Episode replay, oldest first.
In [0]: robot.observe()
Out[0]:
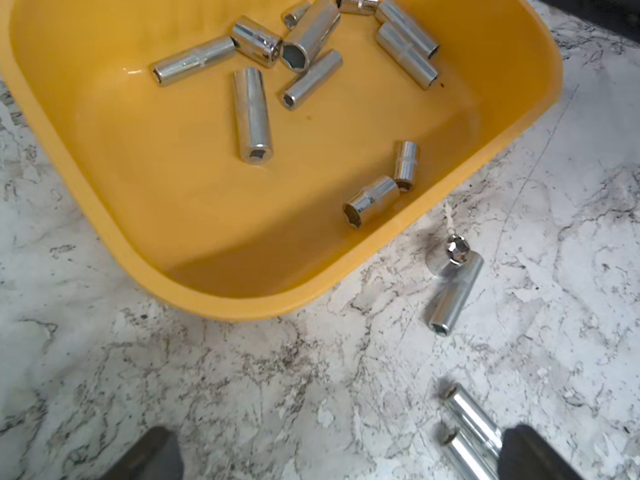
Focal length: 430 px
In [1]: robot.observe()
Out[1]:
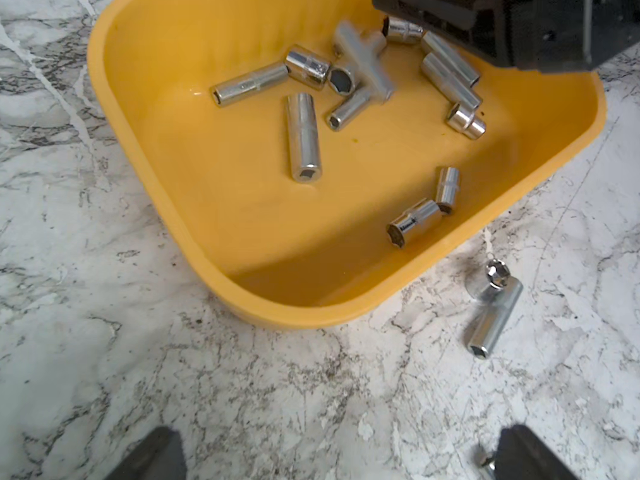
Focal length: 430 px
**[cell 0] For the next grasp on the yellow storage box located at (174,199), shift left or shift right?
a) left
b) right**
a)

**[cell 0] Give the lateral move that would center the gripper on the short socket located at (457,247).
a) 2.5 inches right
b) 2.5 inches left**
a)

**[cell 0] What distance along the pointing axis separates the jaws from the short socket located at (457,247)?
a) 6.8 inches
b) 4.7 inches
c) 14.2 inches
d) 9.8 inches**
b)

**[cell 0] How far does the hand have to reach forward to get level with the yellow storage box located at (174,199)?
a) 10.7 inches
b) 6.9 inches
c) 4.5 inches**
c)

